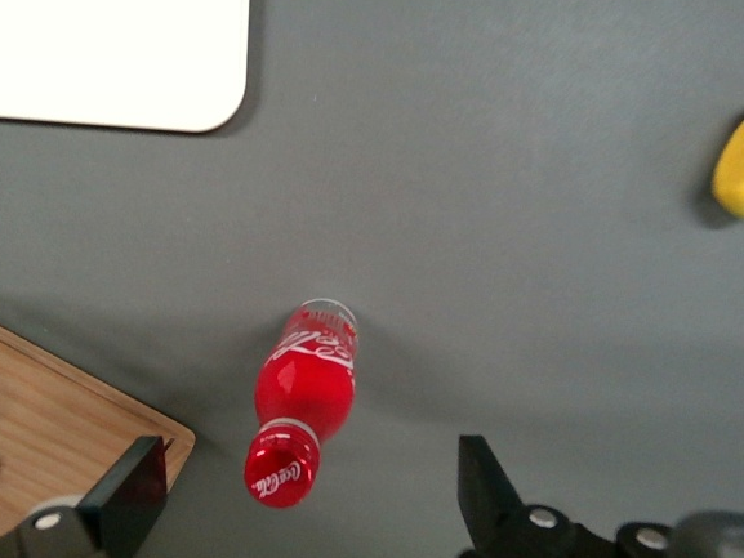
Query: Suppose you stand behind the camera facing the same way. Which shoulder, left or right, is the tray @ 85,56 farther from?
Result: Right.
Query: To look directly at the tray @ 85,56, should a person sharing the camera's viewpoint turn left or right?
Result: Left.
